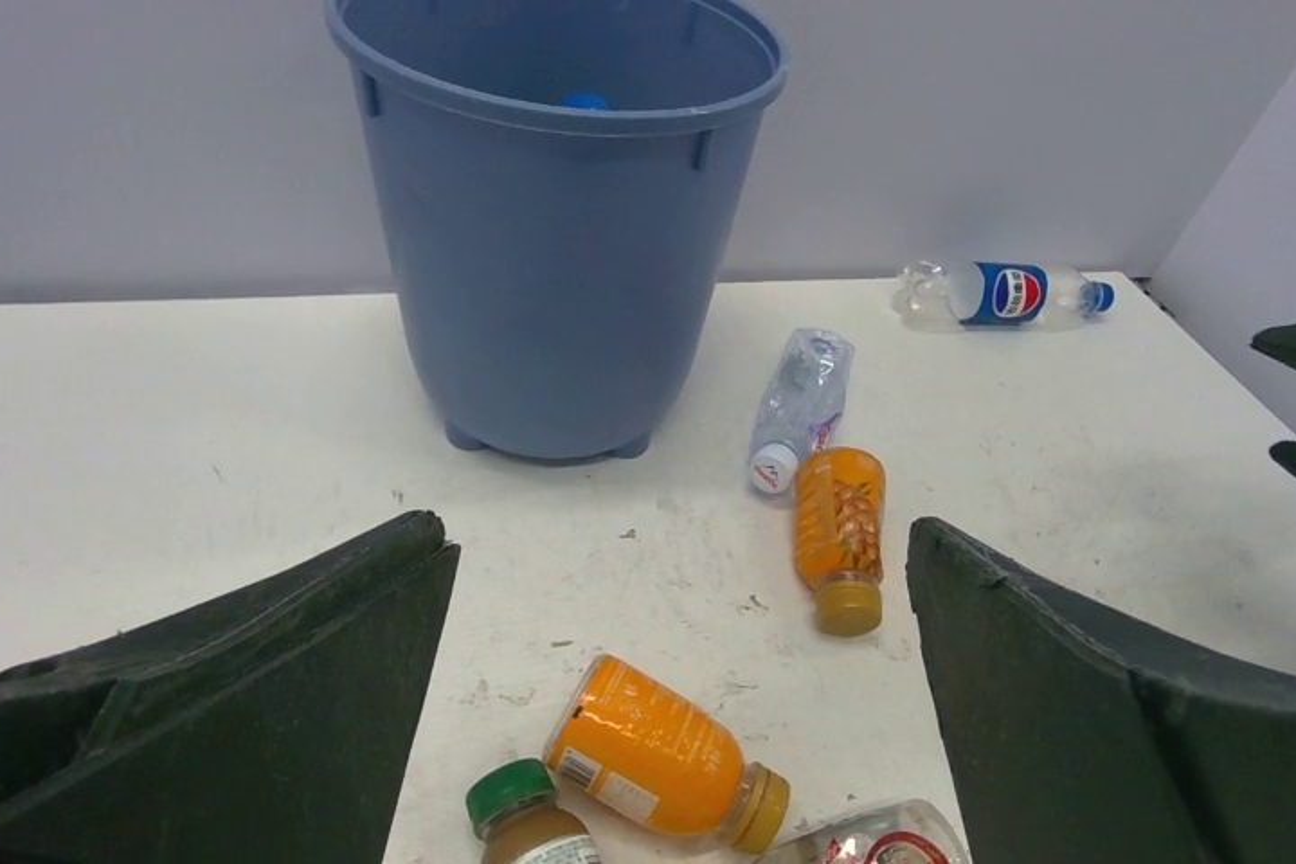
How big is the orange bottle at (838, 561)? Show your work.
Real size ≈ 12.0 cm
Opposite edges: (837, 634), (841, 449)
Apparent size = √((841 − 837)² + (634 − 449)²) = 185 px
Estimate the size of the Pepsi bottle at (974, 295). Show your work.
Real size ≈ 22.5 cm
Opposite edges: (897, 294), (1113, 297)
Apparent size = √((1113 − 897)² + (297 − 294)²) = 216 px
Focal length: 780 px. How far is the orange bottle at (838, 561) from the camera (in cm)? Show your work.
Depth = focal length × real size / apparent size = 780 × 12.0 / 185 = 50.6 cm
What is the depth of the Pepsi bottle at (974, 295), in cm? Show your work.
Depth = focal length × real size / apparent size = 780 × 22.5 / 216 = 81.2 cm
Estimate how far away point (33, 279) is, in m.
0.58
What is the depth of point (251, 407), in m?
0.55
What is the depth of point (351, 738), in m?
0.11
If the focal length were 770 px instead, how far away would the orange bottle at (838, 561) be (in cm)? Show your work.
Depth = focal length × real size / apparent size = 770 × 12.0 / 185 = 49.9 cm
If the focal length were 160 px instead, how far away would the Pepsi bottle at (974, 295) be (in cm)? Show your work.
Depth = focal length × real size / apparent size = 160 × 22.5 / 216 = 16.7 cm
